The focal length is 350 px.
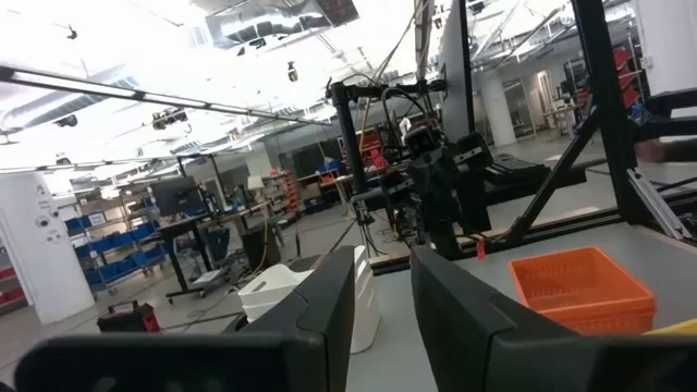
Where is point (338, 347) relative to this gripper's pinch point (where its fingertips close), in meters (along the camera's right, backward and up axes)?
(-0.013, 0.041, -0.010)

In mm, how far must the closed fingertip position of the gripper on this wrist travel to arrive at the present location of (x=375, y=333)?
388

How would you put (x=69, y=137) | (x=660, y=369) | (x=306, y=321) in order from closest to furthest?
(x=660, y=369) → (x=306, y=321) → (x=69, y=137)

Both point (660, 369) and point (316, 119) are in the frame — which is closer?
point (660, 369)

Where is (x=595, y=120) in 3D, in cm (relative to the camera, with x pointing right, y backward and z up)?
(44.1, -63.2, 14.3)

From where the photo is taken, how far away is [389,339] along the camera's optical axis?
0.444m

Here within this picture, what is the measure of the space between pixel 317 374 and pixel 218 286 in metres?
3.815

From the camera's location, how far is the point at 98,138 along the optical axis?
178.49 inches

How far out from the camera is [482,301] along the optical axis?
0.069 m

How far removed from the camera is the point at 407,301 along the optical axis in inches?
20.29

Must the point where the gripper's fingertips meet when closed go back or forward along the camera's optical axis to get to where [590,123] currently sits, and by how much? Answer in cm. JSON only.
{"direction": "forward", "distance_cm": 51.5}

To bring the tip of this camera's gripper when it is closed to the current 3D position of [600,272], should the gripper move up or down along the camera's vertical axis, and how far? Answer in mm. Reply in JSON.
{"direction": "down", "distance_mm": 67}

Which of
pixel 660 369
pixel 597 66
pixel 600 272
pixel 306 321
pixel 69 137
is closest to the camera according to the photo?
pixel 660 369

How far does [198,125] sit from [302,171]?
1.524 metres

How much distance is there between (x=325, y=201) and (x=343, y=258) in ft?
16.075

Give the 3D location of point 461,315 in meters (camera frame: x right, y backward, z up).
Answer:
(0.021, -0.069, -0.023)

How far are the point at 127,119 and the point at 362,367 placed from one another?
5.254 meters

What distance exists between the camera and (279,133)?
492.2 cm

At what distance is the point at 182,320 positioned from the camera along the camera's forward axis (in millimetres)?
2974

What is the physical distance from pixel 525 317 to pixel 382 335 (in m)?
0.420

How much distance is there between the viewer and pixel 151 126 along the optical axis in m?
4.662

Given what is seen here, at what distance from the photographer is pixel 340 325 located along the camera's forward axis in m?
0.072

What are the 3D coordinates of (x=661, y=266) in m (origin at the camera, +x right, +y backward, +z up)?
(0.361, -0.406, -0.078)

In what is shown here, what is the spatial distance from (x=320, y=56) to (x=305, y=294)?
498.5 cm

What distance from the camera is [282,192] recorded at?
4.776 m

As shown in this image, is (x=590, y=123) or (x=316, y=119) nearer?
(x=590, y=123)

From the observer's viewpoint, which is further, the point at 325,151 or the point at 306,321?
the point at 325,151
